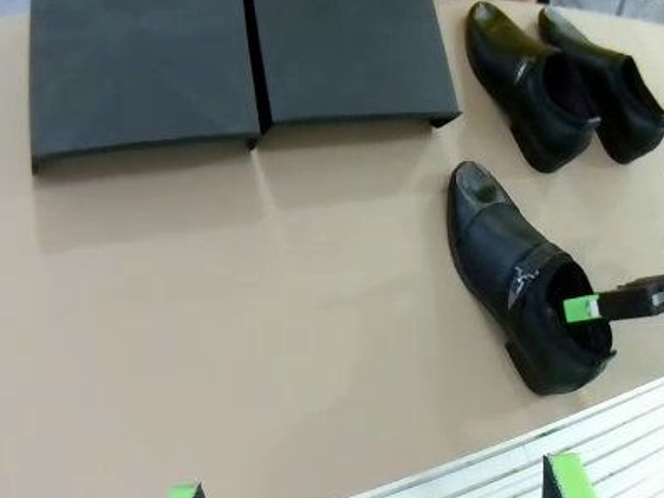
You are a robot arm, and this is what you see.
(1) Please estimate how far point <420, 488> lies from point <408, 156>. (in cm) A rough figure will do. Write numbers in words.
Solution: Thirty-nine centimetres
(2) What is the depth value of point <10, 416> in cm? A rough figure will do. Write numbers in words.
Solution: Forty-six centimetres
(3) i need the depth for point <420, 488>
(in cm) A rough figure will do. Write numbers in words.
Solution: Sixty-seven centimetres
